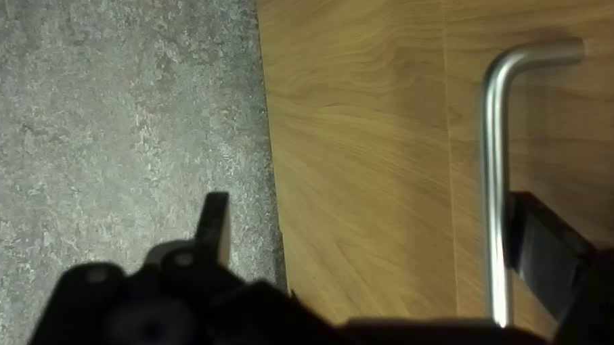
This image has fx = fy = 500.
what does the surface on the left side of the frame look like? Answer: It's a mottled grey surface that looks like flooring.
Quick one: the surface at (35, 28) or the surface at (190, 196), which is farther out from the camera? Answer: surface at (190, 196)
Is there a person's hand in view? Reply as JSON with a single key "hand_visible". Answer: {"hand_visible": false}
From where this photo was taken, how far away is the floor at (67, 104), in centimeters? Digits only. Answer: 78.8
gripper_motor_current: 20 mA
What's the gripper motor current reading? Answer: 20 mA
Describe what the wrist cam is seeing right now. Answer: The camera looks at a wood-grain panel with a curved metal bar handle on the right and a mottled grey surface on the left. Dark gripper parts show along the bottom edge, with one finger right next to the handle.
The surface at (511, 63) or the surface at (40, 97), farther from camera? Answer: surface at (40, 97)
